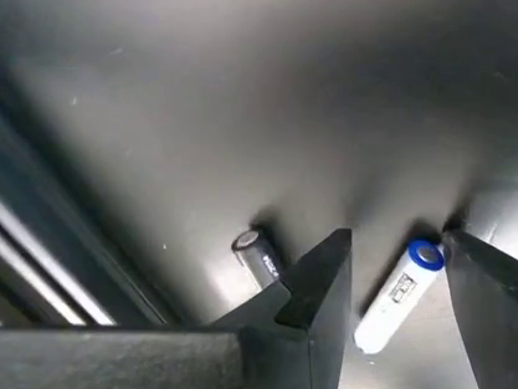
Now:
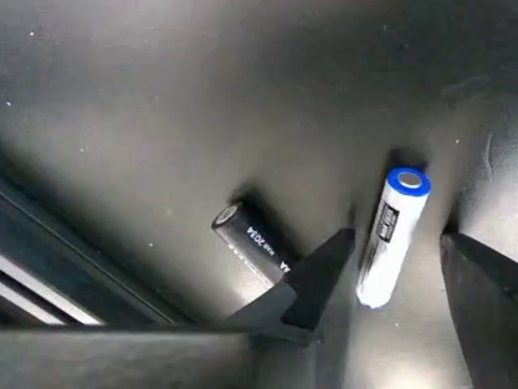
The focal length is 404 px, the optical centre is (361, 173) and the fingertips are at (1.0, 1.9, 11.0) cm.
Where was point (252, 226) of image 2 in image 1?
[268, 255]
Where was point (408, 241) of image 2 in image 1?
[413, 305]
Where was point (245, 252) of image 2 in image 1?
[257, 275]
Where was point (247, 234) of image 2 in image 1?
[263, 261]
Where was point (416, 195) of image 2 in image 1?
[431, 270]
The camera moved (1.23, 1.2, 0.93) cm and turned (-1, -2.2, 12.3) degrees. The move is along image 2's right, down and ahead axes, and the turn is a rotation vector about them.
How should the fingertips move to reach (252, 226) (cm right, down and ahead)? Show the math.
Match in image 1: (268, 255)
Lens distortion: small
Corrected for the turn = (268, 255) rotated by (1, 2.2, -12.3) degrees = (303, 263)
Disparity in x = 303 − 252 = 51 px
Pixels from centre = 303 − 361 = -58 px
Depth = (focal length × move right − pixels from centre × move ahead) / disparity = (404 × 1.23 − (-58) × 0.93) / 51 = (496.92 − (-53.94)) / 51 = 550.86 / 51 = 10.8 cm
Right of the camera = (x − centre x) × depth / focal length = (252 − 361) × 10.8 / 404 = -2.9 cm
Down from the camera = (y − centre y) × depth / focal length = (226 − 173) × 10.8 / 404 = 1.4 cm
Offset = (right, down, depth) − fingertips = (-2.9, 1.4, 10.8) − (1.0, 1.9, 11.0) = (-3.9, -0.5, -0.2) cm
Between the fingers? maybe
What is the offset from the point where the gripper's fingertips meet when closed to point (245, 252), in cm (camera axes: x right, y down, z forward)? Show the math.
Match in image 1: (257, 275)
Lens distortion: small
Corrected for the turn = (257, 275) rotated by (1, 2.2, -12.3) degrees = (297, 285)
Disparity in x = 297 − 245 = 52 px
Pixels from centre = 297 − 361 = -64 px
Depth = (focal length × move right − pixels from centre × move ahead) / disparity = (404 × 1.23 − (-64) × 0.93) / 52 = (496.92 − (-59.52)) / 52 = 556.44 / 52 = 10.7 cm
Right of the camera = (x − centre x) × depth / focal length = (245 − 361) × 10.7 / 404 = -3.1 cm
Down from the camera = (y − centre y) × depth / focal length = (252 − 173) × 10.7 / 404 = 2.1 cm
Offset = (right, down, depth) − fingertips = (-3.1, 2.1, 10.7) − (1.0, 1.9, 11.0) = (-4.1, 0.2, -0.3) cm
Between the fingers? maybe
